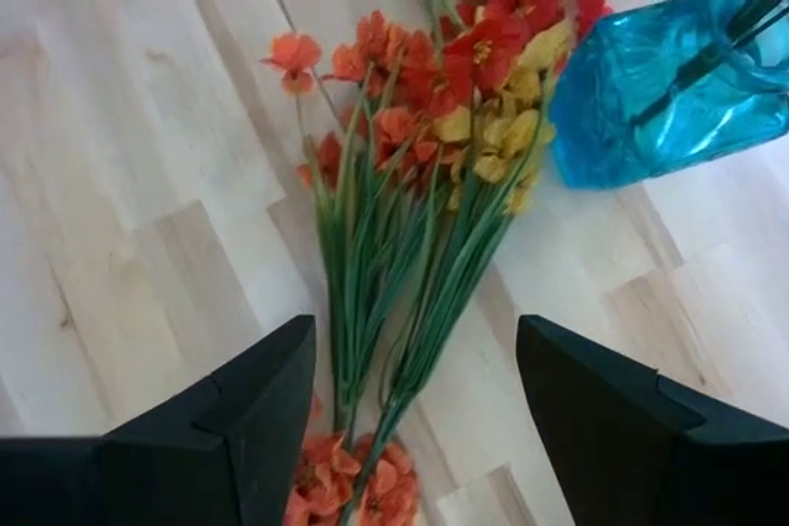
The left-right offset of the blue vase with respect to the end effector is 9.7cm to the right.
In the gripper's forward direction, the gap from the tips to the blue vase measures 9.1cm.
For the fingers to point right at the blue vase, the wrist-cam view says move up.
